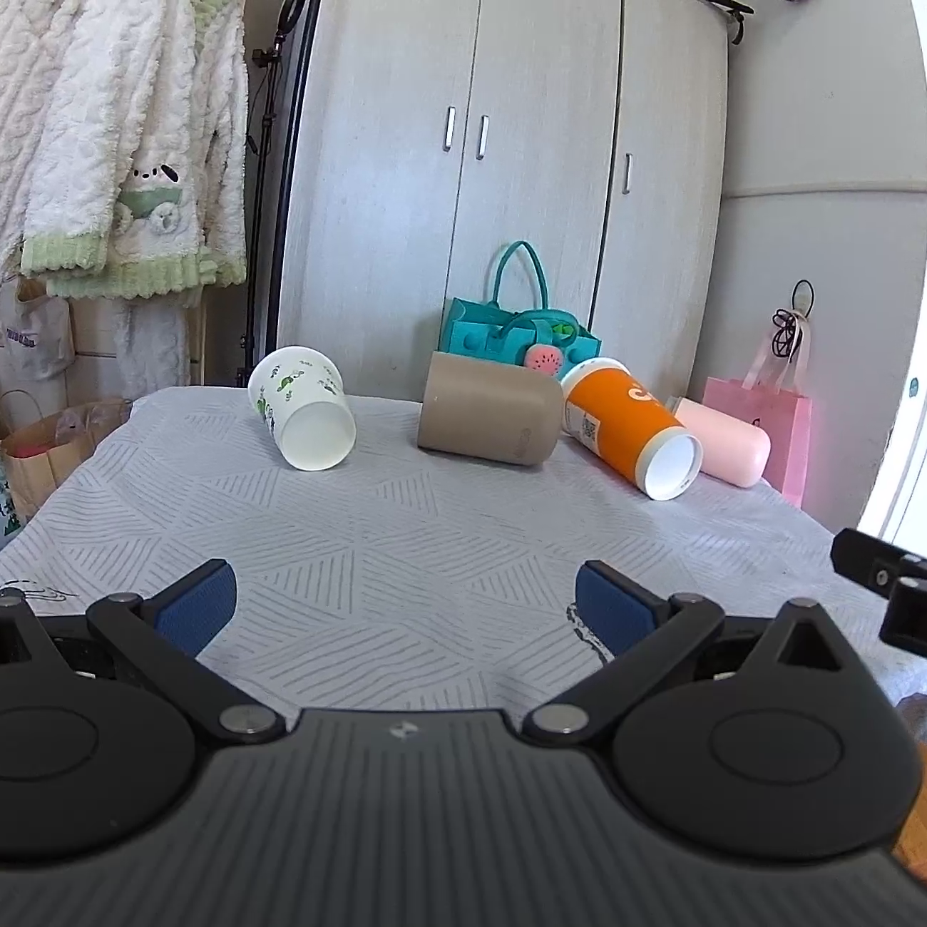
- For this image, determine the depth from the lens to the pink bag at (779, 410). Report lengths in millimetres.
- The pink bag at (779, 410) sits about 829 millimetres away.
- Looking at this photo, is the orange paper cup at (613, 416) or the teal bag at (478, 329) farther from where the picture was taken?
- The teal bag, by depth.
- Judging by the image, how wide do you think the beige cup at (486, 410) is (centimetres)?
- I'd put it at 7.2 centimetres.
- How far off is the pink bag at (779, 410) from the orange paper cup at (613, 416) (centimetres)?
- Estimated: 70.1 centimetres.
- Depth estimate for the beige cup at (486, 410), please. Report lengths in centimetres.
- About 37.5 centimetres.
